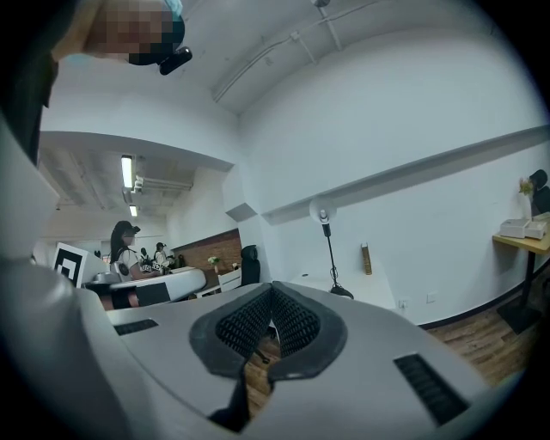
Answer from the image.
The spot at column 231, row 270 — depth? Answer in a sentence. The depth of the spot at column 231, row 270 is 2.185 metres.
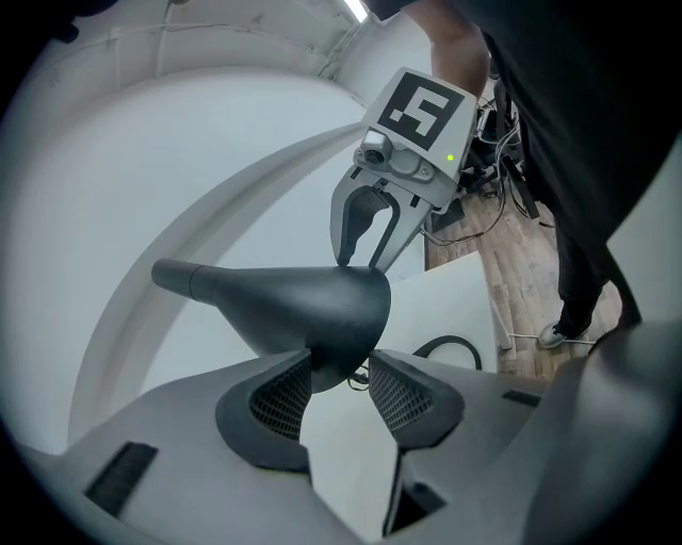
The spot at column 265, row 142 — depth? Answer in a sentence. The depth of the spot at column 265, row 142 is 0.663 metres.
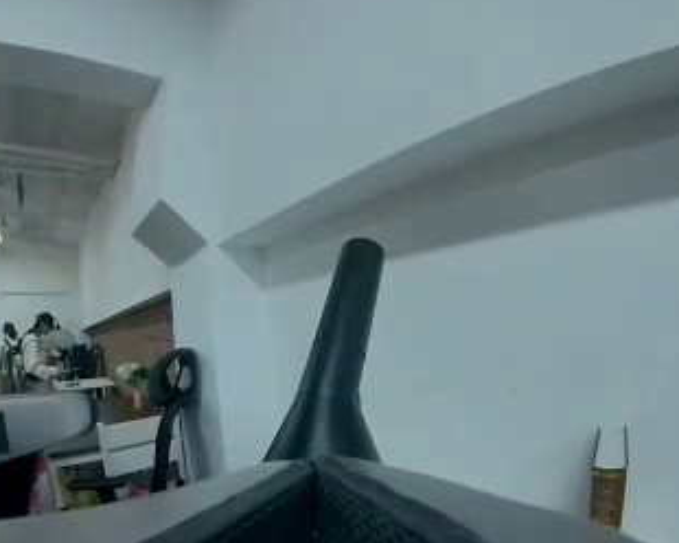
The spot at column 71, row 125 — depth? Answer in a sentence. The depth of the spot at column 71, row 125 is 2.475 metres.
